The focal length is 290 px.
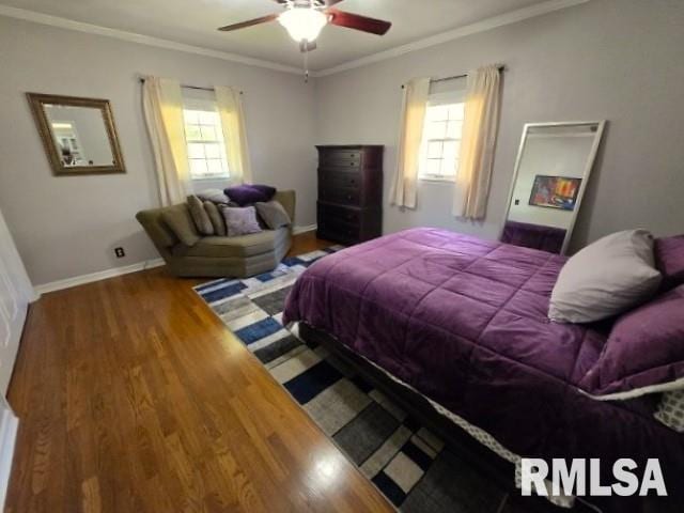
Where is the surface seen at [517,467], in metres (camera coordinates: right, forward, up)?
(0.66, 1.07, -0.79)

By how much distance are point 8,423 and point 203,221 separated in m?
2.10

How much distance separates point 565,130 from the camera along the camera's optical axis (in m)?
2.52

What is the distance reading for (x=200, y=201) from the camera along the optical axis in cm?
322

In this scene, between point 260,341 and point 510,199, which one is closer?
point 260,341

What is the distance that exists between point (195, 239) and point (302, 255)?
4.33 ft

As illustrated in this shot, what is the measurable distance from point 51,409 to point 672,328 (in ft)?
9.02

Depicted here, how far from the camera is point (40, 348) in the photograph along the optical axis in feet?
6.79

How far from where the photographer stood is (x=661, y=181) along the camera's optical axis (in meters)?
2.20

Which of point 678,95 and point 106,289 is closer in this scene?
point 678,95

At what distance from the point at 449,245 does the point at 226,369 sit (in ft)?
6.00

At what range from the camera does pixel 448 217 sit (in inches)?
137

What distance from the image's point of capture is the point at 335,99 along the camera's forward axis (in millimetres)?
4344

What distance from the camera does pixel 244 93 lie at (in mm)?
3826

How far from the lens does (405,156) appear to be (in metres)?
3.59

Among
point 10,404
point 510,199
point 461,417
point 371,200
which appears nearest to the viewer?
point 461,417

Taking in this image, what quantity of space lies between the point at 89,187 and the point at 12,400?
2.17 metres

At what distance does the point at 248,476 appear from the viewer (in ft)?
4.13

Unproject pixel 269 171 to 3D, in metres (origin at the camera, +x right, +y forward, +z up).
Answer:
(-1.10, 4.35, 1.29)

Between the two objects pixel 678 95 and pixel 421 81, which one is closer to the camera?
pixel 678 95

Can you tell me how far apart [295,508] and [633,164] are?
10.7ft

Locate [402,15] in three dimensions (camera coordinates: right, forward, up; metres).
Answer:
(0.54, 2.57, 2.17)

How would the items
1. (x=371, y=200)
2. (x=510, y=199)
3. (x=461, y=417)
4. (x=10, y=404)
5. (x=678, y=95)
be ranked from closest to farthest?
(x=461, y=417), (x=10, y=404), (x=678, y=95), (x=510, y=199), (x=371, y=200)
